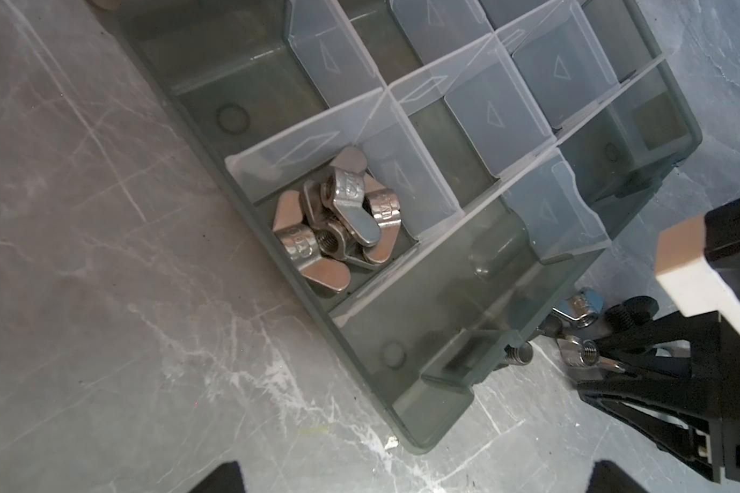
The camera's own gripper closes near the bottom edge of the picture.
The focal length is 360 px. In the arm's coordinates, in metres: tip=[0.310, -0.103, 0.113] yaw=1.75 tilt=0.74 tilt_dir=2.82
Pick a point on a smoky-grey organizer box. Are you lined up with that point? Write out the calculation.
Smoky-grey organizer box: at (492, 76)
Where the gripper would land, going straight down: (332, 416)
Error right in the image ≈ 0.070 m
Error up in the image ≈ 0.168 m
Image right, in the arm's axes = (cos(yaw), sin(yaw)) = (cos(1.75), sin(1.75)) = (-0.178, 0.984)
Image up, in the arm's axes = (-sin(yaw), cos(yaw)) = (-0.984, -0.178)
Move = error right * image right + error up * image up = 0.070 * (-0.178, 0.984) + 0.168 * (-0.984, -0.178) = (-0.178, 0.039) m
New position = tip + move = (0.310, -0.103) + (-0.178, 0.039) = (0.132, -0.064) m
Distance to move = sqrt((-0.178)^2 + 0.039^2) = 0.182 m
Lined up (within 0.02 m)? 0.182 >= 0.02, so no
